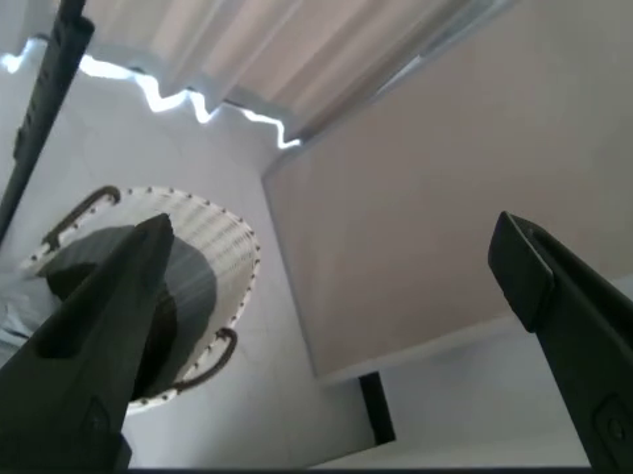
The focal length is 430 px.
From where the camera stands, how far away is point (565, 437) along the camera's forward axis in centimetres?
111.2

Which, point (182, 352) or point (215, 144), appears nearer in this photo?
point (182, 352)

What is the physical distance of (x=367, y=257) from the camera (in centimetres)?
136.5

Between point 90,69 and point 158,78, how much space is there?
0.695 ft

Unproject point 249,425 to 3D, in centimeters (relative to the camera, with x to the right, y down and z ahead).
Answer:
(-18.8, 53.3, 119.4)

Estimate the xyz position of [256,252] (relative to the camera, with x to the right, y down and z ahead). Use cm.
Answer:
(-12.7, 3.1, 89.6)

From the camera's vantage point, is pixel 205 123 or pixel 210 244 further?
pixel 205 123

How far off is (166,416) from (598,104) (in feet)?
4.217

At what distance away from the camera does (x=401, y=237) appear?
1301 millimetres

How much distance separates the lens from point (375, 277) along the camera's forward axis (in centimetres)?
134.3

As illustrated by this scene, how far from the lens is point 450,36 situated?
138.1 cm

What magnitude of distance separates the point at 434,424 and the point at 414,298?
428 millimetres

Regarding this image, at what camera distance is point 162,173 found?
1.360 m

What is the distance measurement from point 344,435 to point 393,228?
0.705m

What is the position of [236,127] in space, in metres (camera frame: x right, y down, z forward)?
(-0.320, -0.441, 1.696)

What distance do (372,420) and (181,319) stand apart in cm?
84.0

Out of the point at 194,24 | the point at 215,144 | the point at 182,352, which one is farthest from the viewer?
the point at 215,144

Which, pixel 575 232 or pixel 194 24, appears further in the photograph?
pixel 194 24

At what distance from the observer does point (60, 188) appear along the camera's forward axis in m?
1.105

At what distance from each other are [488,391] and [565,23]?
1.002 metres

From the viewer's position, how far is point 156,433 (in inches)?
39.88

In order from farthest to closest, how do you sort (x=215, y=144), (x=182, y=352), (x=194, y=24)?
(x=215, y=144), (x=194, y=24), (x=182, y=352)

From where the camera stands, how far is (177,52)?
1.345 m
